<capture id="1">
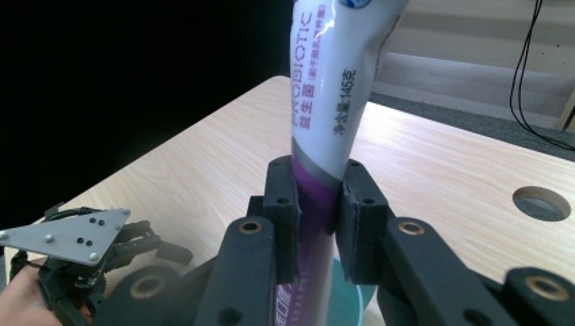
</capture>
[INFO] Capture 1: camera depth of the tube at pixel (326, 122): 81 millimeters
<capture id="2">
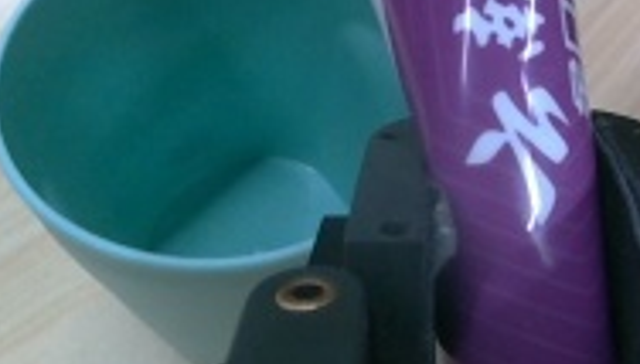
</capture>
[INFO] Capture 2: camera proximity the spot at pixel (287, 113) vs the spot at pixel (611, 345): The spot at pixel (611, 345)
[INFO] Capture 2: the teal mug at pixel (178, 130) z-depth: 223 millimeters
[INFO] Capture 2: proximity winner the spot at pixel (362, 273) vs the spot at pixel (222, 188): The spot at pixel (362, 273)
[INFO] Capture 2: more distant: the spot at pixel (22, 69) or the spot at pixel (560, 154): The spot at pixel (22, 69)
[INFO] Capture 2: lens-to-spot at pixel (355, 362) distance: 64 millimeters
